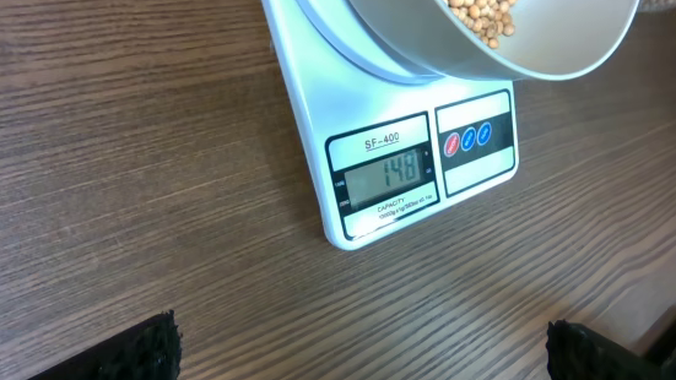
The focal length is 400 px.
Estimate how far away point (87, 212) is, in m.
0.16
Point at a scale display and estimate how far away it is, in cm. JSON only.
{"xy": [385, 177], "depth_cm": 21.4}
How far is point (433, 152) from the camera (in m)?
0.23
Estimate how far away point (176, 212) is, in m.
0.18
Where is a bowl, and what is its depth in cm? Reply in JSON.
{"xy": [573, 12], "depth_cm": 20.1}
